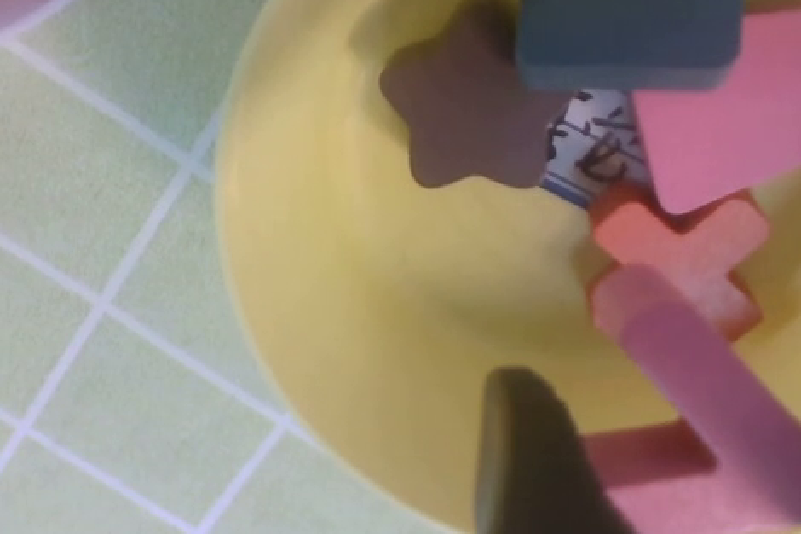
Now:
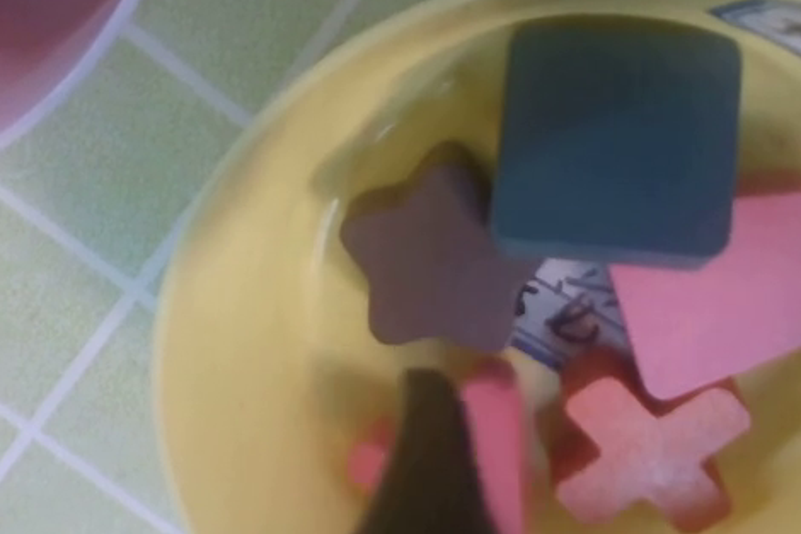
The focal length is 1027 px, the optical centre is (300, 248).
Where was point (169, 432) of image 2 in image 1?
[234, 261]
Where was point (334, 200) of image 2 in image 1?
[372, 61]
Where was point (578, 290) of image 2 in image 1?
[605, 130]
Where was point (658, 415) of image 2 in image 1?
[681, 233]
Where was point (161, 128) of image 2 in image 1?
[206, 4]
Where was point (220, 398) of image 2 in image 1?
[277, 239]
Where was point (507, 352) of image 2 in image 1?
[540, 192]
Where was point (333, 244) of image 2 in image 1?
[373, 104]
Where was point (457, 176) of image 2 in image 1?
[485, 21]
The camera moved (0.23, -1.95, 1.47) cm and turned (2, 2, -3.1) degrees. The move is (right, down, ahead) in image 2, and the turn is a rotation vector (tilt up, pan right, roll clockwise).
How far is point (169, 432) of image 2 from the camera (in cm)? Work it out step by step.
Match in image 1: (234, 261)
Lens distortion: small
Without the rotation = (234, 261) rotated by (-2, -2, 3.1) degrees = (196, 292)
Disparity in y = 292 − 432 = -140 px
Pixels from centre = 292 − 248 = 44 px
Depth = (focal length × move down − pixels from centre × move ahead) ÷ disparity = (1027 × (-1.95) − 44 × 1.47) ÷ (-140) = (-2002.65 − 64.68) ÷ (-140) = -2067.33 ÷ (-140) = 14.8 cm
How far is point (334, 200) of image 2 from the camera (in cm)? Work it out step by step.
Match in image 1: (372, 61)
Lens distortion: small
Without the rotation = (372, 61) rotated by (-2, -2, 3.1) degrees = (345, 101)
Disparity in y = 101 − 200 = -99 px
Pixels from centre = 101 − 248 = -147 px
Depth = (focal length × move down − pixels from centre × move ahead) ÷ disparity = (1027 × (-1.95) − (-147) × 1.47) ÷ (-99) = (-2002.65 − (-216.09)) ÷ (-99) = -1786.56 ÷ (-99) = 18.0 cm
